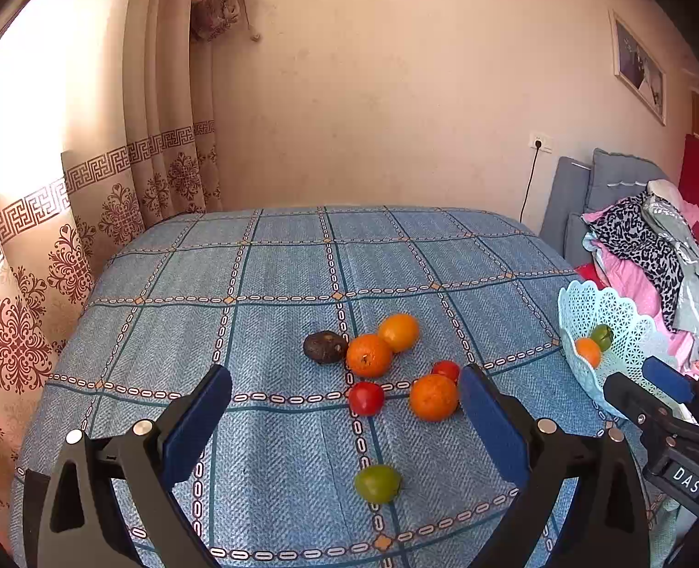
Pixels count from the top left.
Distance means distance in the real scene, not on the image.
What's the spatial distance between the spot at pixel column 280, row 140 and the spot at pixel column 490, row 474? Reply in plain English. Answer: That's roughly 115.5cm.
What's the spatial distance between the spot at pixel column 333, row 478 and the spot at pixel column 112, row 239? Reply in plain English. Answer: That's roughly 58.9cm.
What's the spatial distance between the spot at pixel column 438, row 381 and the spot at pixel column 477, row 272? Reply in plain English. Answer: That's roughly 22.8cm.
Give me the depth of the spot at pixel column 432, row 124. Reply in plain English. Answer: Depth: 101.9cm.
Range to the spot at pixel column 438, row 381? Reply in plain English. Answer: 20.1cm, roughly.
Answer this for the image: the spot at pixel column 490, row 474 closer to the camera than the spot at pixel column 112, row 239? True or false? Answer: True.
How far off is the spot at pixel column 280, row 140 from whoever took this picture? Reply in plain English. Answer: Depth: 98.9cm.
How far does the spot at pixel column 333, row 478 lie from the point of view of this shot? Reply in plain English. Answer: Approximately 16.7cm.
